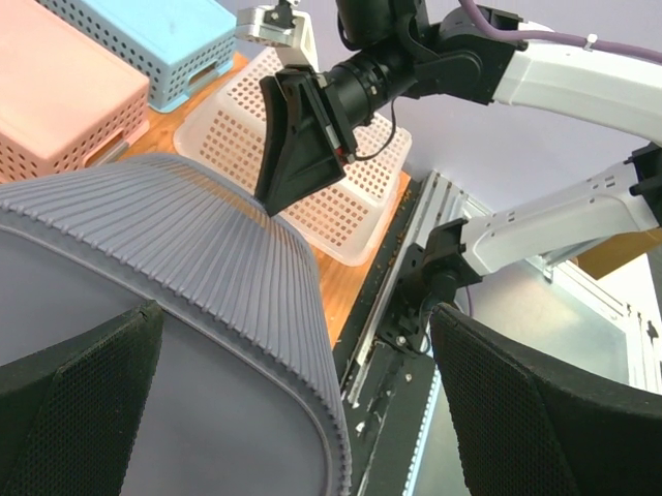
Give me the direct distance from pixel (x=444, y=106) to pixel (x=371, y=271). Answer in cm. Just the number.
=> 33.8
Find the distance between pixel (x=372, y=123) and the camera. Answer in cm. Just the number.
=> 71.3
Between pixel (x=518, y=457) and pixel (x=371, y=271), which is nearer the lens?
=> pixel (x=518, y=457)
What's the z-distance of pixel (x=444, y=106) from the camera? Answer in cm. Just the number.
=> 81.6
